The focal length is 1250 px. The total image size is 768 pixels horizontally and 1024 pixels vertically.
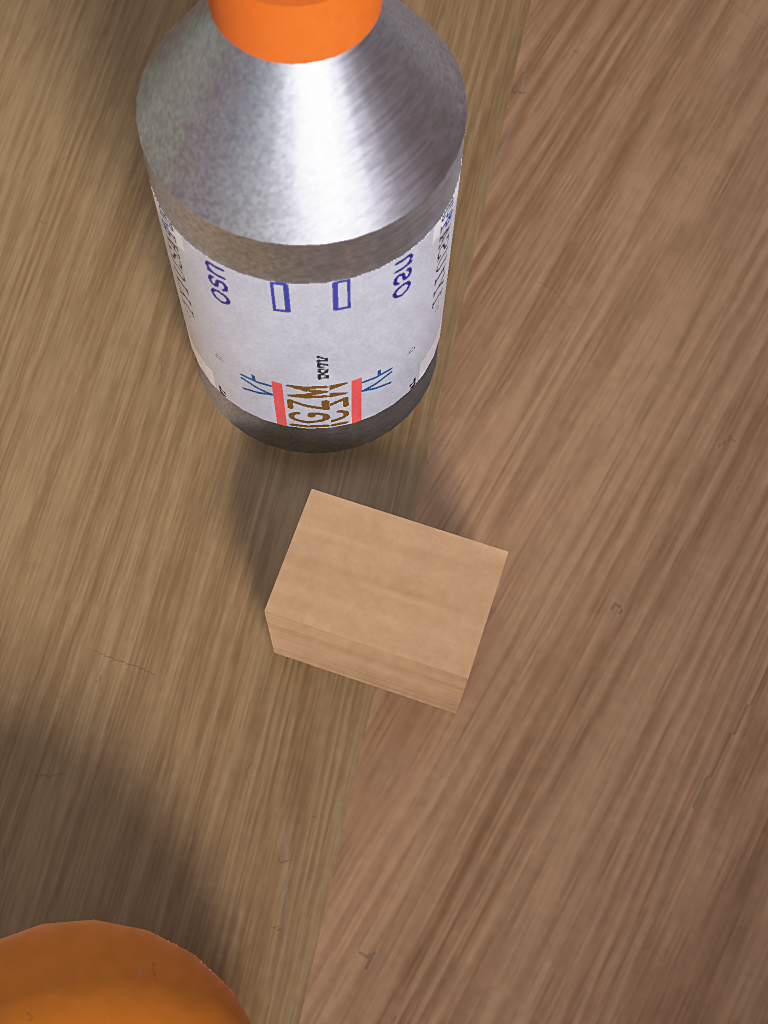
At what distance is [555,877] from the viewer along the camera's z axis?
0.279m

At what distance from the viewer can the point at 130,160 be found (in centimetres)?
34.7

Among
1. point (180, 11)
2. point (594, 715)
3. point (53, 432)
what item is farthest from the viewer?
point (180, 11)

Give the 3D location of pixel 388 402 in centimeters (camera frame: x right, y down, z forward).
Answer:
(0.1, -2.6, 30.1)

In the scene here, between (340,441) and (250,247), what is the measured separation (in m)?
0.086

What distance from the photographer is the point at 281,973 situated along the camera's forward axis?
0.888ft

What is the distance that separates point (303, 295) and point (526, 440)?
94 mm

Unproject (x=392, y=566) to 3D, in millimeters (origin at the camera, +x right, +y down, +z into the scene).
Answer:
(2, 12, 269)

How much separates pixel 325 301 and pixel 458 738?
4.25 inches

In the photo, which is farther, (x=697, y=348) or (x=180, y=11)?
(x=180, y=11)

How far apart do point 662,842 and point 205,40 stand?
7.66 inches

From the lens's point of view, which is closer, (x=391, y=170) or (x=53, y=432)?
(x=391, y=170)

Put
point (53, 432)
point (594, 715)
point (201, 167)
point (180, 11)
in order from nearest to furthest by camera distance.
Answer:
point (201, 167) < point (594, 715) < point (53, 432) < point (180, 11)

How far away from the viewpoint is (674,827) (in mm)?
284

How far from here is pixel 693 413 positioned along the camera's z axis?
32.2 centimetres

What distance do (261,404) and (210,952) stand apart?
12.4cm

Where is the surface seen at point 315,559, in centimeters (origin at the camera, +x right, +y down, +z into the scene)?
(-1.5, 1.0, 26.9)

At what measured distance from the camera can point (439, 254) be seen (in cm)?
26.1

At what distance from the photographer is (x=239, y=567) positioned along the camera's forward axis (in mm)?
304

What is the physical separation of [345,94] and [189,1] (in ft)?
0.586

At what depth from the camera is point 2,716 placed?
29.0 cm

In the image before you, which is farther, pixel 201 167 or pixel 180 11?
pixel 180 11

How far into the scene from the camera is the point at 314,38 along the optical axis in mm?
203
